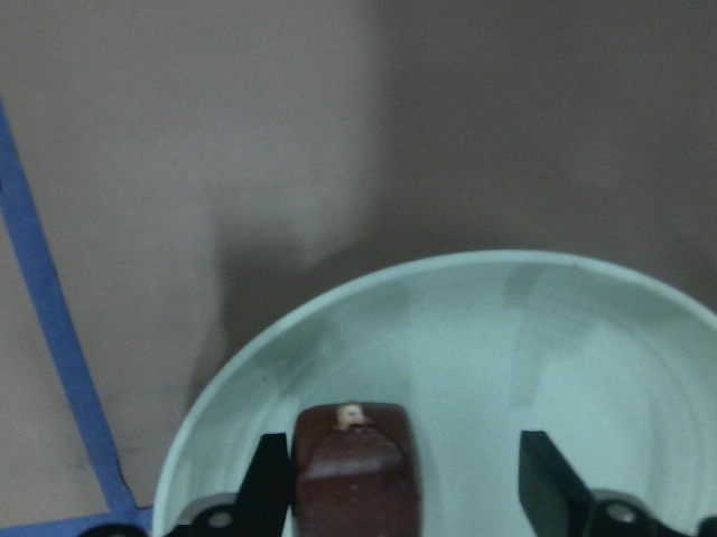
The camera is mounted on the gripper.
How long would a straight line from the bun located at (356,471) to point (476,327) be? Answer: 5.8 centimetres
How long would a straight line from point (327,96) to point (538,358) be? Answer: 10.2 centimetres
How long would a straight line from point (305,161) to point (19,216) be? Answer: 8.5 centimetres
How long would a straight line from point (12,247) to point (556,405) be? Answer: 17.6 centimetres
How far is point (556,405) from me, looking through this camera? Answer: 17.0 centimetres
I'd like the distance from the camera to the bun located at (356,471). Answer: 12.8 centimetres
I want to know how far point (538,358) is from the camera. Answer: 16.4 centimetres
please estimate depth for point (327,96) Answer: 14.3 centimetres
